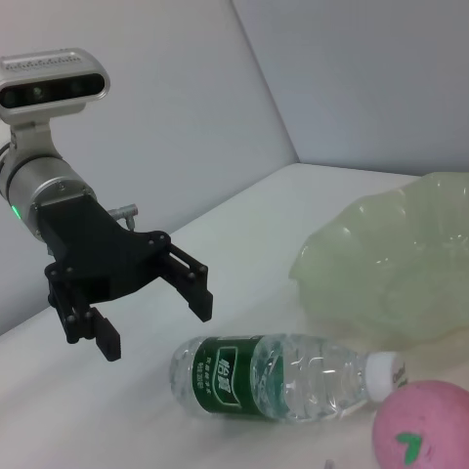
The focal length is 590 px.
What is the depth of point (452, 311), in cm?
41.5
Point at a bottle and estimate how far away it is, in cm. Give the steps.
Location: (284, 375)
Endpoints: (285, 420), (290, 334)
Size in the image = √((290 − 285)² + (420 − 334)²) = 86 px
Actual size ≈ 6.1 cm
Distance = focal length × actual size / size in the image = 590 × 6.1 / 86 = 41.8 cm
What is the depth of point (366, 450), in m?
0.382
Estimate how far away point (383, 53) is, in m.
0.678
